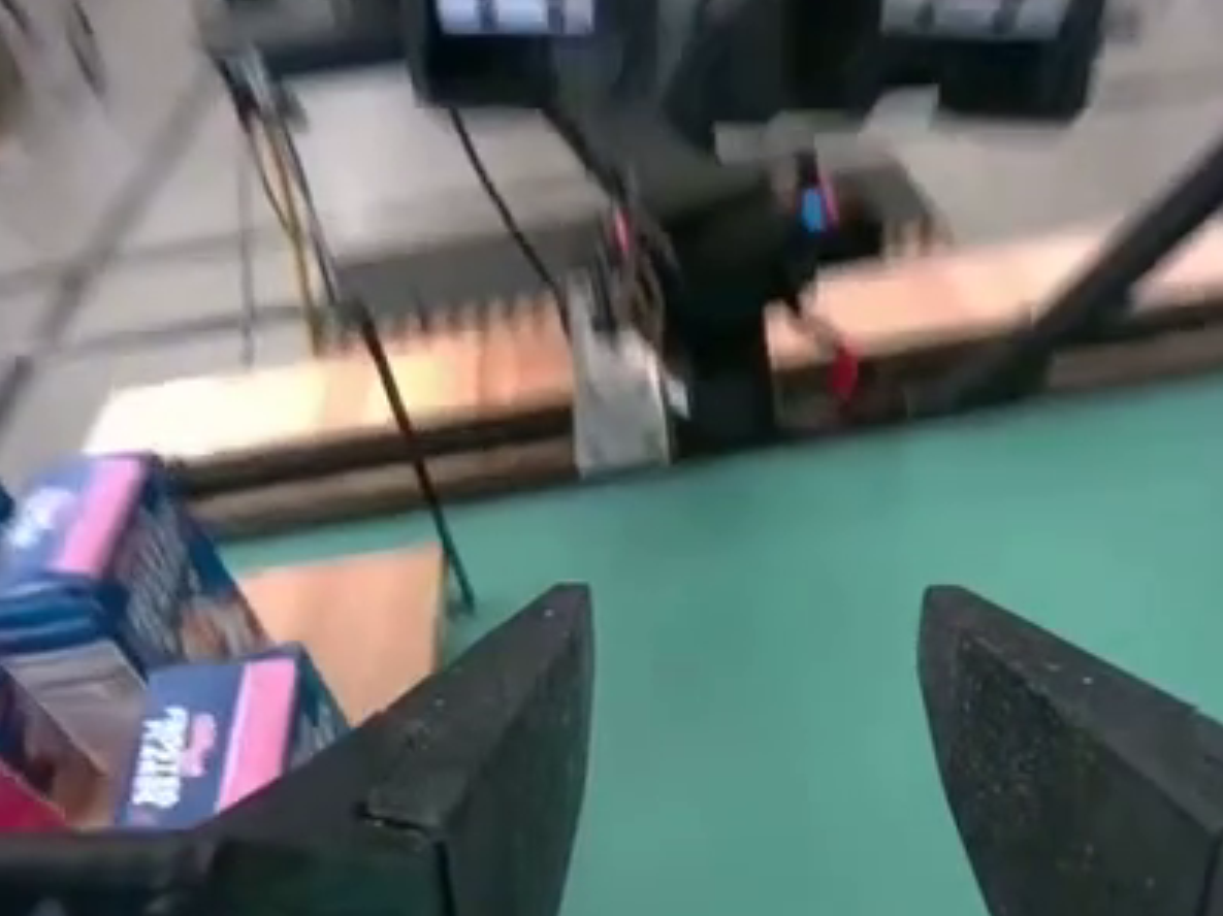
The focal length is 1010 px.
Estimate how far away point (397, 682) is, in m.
0.41
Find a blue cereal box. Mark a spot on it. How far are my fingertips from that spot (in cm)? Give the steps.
Where the fingertips would meet: at (761, 627), depth ~ 11.0 cm
Blue cereal box: at (106, 601), depth ~ 30.8 cm
Forward = object depth - fingertip depth = 30.8 - 11.0 = 19.8 cm
Right of the fingertips ~ -18.3 cm
Down from the fingertips ~ 2.7 cm
Distance = sqrt(forward**2 + right**2 + down**2) = sqrt(19.8**2 + (-18.3)**2 + 2.7**2) = 27.1 cm
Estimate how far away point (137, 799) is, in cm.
23.5
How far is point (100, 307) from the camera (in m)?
2.52
